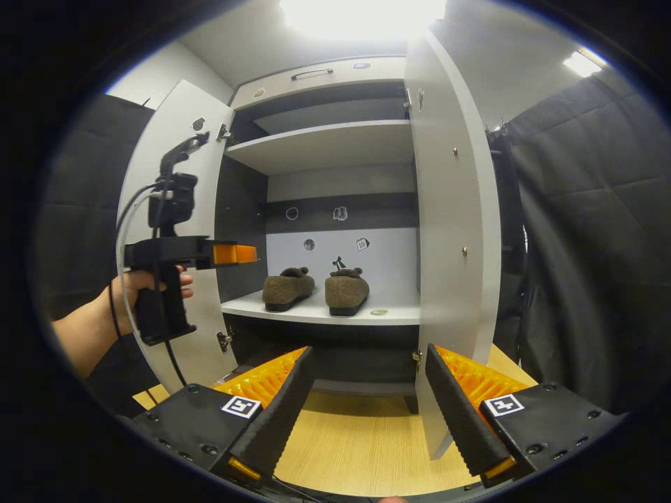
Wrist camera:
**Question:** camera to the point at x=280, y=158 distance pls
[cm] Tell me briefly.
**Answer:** The point at x=280, y=158 appears at a camera distance of 61.1 cm.

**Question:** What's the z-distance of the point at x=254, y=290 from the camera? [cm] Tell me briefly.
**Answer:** In this image, the depth of the point at x=254, y=290 is roughly 68.2 cm.

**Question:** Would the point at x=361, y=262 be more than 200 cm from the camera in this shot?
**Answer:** No.

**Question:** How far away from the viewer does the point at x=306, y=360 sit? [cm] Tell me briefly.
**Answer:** Seen from the camera, the point at x=306, y=360 lies at a depth of 12.9 cm.

